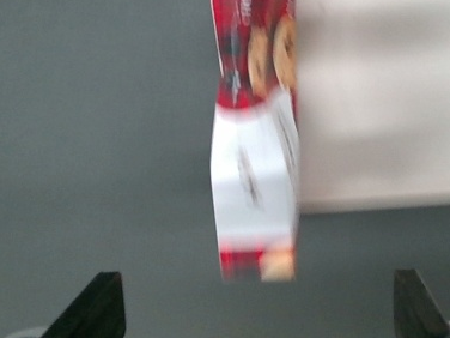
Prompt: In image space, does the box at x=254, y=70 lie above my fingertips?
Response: Yes.

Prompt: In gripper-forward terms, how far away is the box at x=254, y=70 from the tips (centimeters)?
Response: The along-axis distance from the fingertips to the box at x=254, y=70 works out to 5.9 centimeters.

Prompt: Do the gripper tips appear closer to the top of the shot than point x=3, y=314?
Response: Yes.

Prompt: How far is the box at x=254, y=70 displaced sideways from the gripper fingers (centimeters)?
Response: Compared with the fingertips, the box at x=254, y=70 sits off to the side by 0.3 centimeters to the left.

